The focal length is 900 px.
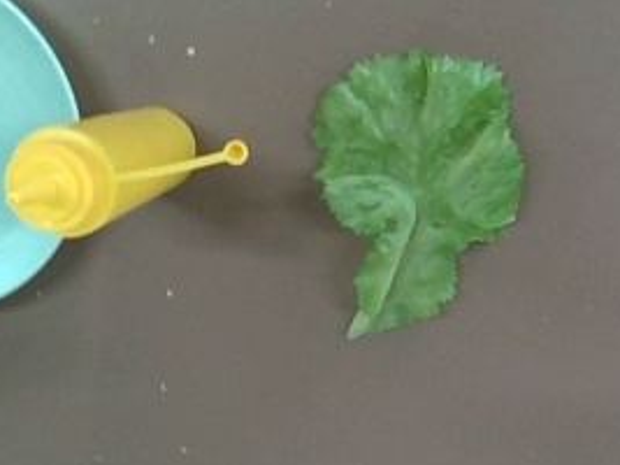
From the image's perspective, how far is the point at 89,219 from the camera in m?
0.390

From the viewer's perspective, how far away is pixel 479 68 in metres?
0.492

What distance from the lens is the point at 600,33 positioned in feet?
1.597

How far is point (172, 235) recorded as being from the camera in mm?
541

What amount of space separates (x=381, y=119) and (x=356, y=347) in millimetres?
138

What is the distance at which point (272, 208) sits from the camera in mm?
530

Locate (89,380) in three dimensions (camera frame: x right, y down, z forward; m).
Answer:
(-0.134, 0.091, 0.566)

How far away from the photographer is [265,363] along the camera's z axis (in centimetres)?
55.0

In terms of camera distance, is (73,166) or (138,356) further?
(138,356)

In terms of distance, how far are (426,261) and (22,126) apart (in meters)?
0.243

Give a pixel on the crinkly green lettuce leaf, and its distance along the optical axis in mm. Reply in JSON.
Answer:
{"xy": [414, 187], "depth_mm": 508}

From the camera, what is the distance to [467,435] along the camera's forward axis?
0.543m

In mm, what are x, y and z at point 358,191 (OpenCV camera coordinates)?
(28, -22, 496)

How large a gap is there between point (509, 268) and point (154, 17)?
0.247 meters

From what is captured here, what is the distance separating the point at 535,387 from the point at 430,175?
145 millimetres

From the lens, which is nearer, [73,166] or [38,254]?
[73,166]

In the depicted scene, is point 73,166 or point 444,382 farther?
point 444,382

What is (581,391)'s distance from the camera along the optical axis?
0.528 m
